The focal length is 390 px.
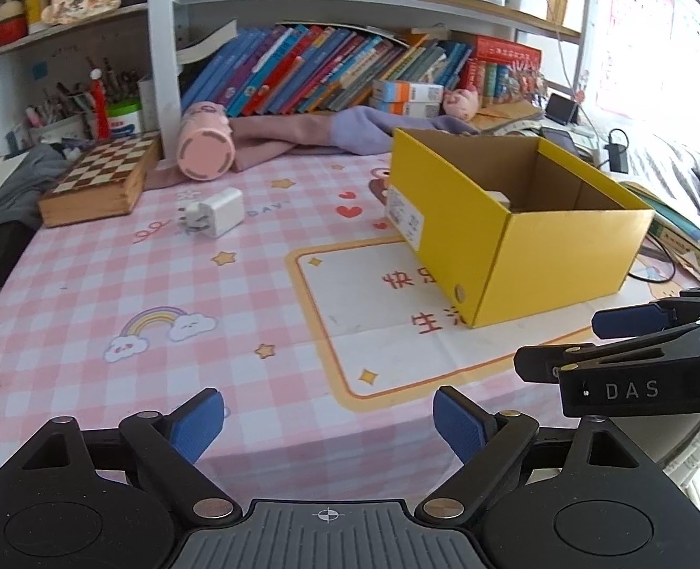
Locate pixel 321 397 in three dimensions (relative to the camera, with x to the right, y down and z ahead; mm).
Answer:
(-20, 82, 280)

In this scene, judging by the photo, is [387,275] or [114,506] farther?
[387,275]

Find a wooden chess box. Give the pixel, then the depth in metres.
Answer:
(101,182), 0.452 metres

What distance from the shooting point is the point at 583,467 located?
2.55 inches

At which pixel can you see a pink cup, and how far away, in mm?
[205,142], 521 mm

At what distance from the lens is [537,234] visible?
0.292 m

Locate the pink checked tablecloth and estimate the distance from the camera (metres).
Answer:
(171,303), 0.345 metres

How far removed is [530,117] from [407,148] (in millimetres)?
501

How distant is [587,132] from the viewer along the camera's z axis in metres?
0.714

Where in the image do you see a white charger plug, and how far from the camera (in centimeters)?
(218, 211), 42.0 centimeters

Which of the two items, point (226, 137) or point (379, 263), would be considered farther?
point (226, 137)

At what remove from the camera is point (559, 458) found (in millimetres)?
81

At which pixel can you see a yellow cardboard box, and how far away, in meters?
(539, 250), 0.306 meters

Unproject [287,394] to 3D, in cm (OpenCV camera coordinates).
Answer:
(-4.5, 8.1, 27.9)

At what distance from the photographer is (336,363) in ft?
1.005

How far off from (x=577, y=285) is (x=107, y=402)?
0.447 meters

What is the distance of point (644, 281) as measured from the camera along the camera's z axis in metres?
0.441

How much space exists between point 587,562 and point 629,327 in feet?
0.669

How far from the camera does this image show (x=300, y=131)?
0.642 meters

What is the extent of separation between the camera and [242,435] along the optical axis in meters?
0.248

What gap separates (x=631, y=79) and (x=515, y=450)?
1770 millimetres

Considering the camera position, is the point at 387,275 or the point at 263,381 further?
the point at 387,275
